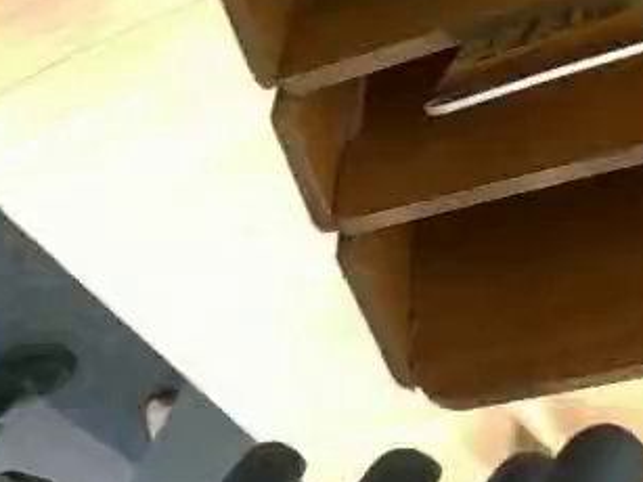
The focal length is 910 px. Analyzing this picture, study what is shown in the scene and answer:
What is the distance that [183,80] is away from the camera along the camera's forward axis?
28.8 cm

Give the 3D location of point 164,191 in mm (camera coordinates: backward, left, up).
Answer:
(-321, 53, 16)

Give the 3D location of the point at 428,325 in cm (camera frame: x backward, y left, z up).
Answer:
(-16.9, -2.0, -1.6)

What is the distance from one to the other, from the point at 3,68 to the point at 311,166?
172mm

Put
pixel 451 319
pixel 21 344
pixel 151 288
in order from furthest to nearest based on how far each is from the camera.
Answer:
pixel 21 344
pixel 151 288
pixel 451 319

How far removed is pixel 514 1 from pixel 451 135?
0.028 m

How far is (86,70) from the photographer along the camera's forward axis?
288 millimetres

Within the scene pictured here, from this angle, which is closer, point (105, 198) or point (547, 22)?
point (547, 22)

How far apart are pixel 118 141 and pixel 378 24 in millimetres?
177

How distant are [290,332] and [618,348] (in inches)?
9.23

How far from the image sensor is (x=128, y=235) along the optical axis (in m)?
0.338

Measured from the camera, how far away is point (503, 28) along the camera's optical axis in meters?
0.135

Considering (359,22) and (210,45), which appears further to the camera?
(210,45)

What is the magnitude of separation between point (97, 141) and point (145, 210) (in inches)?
1.27

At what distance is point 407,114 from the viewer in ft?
0.540

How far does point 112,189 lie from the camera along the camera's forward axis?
32.2cm

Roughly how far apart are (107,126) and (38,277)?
1312mm

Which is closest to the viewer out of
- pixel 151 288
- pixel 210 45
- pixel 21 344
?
pixel 210 45

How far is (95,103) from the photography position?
0.296 meters

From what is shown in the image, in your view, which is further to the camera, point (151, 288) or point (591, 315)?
point (151, 288)

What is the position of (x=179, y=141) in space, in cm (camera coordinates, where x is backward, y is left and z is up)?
(-30.4, 4.5, 3.1)

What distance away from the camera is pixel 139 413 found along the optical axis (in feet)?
5.955

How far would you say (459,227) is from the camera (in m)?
0.182
